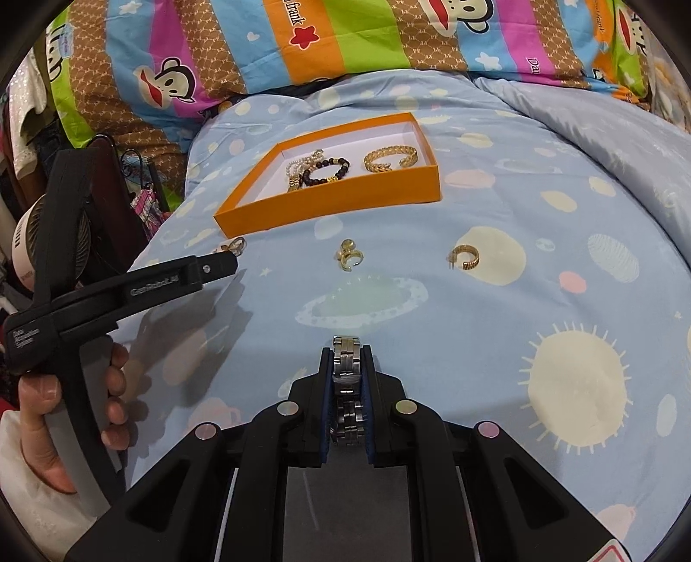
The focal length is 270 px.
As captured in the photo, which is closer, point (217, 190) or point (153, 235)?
point (217, 190)

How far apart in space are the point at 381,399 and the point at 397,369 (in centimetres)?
4.4

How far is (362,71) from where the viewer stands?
0.467 metres

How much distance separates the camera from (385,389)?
0.085 meters

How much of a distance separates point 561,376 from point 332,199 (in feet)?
0.647

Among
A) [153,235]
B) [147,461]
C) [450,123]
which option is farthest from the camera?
[153,235]

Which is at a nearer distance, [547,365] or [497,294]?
[547,365]

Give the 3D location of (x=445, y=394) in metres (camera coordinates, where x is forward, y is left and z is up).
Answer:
(0.107, -0.043, -0.045)

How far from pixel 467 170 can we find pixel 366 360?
215 millimetres

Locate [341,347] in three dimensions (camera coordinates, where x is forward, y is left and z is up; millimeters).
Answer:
(115, 3, -24)

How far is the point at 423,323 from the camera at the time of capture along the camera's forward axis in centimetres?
13.4

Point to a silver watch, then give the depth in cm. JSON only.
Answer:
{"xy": [346, 363], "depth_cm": 10.6}

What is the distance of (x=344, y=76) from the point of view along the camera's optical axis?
1.610 feet

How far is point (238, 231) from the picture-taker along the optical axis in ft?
0.798

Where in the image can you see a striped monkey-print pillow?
(345, 39)

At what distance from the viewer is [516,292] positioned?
0.128 m

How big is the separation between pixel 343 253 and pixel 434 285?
0.067 metres

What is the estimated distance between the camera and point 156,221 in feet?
1.682

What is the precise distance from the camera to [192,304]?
0.201 meters
